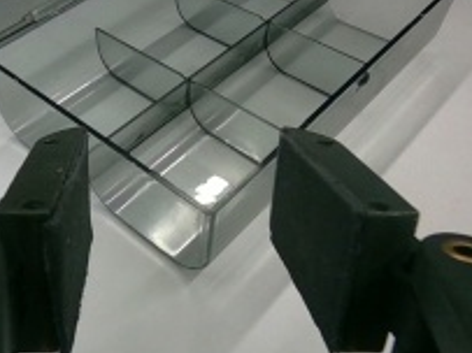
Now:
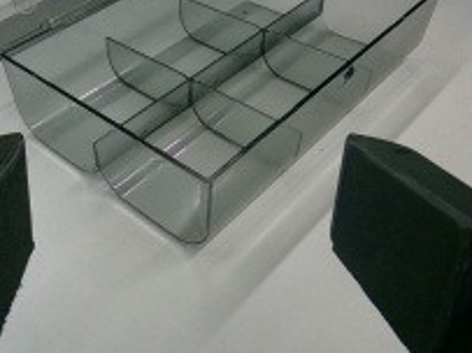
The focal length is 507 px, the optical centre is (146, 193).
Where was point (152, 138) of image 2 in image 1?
[146, 144]
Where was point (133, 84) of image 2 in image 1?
[126, 80]
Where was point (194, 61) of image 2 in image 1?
[192, 54]
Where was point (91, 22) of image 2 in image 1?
[79, 12]
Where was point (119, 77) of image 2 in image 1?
[110, 71]
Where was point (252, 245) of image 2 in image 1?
[254, 267]
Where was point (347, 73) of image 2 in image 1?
[361, 79]
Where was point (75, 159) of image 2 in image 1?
hidden
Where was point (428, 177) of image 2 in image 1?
on the gripper
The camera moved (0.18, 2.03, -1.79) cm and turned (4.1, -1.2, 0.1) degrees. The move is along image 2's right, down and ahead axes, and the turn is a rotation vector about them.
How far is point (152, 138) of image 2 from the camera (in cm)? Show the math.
In image 1: (146, 144)
Lens distortion: small
Corrected for the turn = (146, 144) rotated by (-4.1, 1.2, -0.1) degrees = (157, 180)
Parallax in y = 180 − 138 = 42 px
Pixels from centre = 180 − 193 = -13 px
Depth = (focal length × move down − pixels from centre × move ahead) / parallax = (507 × 2.03 − (-13) × (-1.79)) / 42 = (1029.21 − 23.27) / 42 = 1005.94 / 42 = 24.0 cm
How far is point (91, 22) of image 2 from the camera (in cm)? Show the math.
In image 1: (79, 12)
Lens distortion: small
Corrected for the turn = (79, 12) rotated by (-4.1, 1.2, -0.1) degrees = (91, 52)
Parallax in y = 52 − 22 = 30 px
Pixels from centre = 52 − 193 = -141 px
Depth = (focal length × move down − pixels from centre × move ahead) / parallax = (507 × 2.03 − (-141) × (-1.79)) / 30 = (1029.21 − 252.39) / 30 = 776.82 / 30 = 25.9 cm
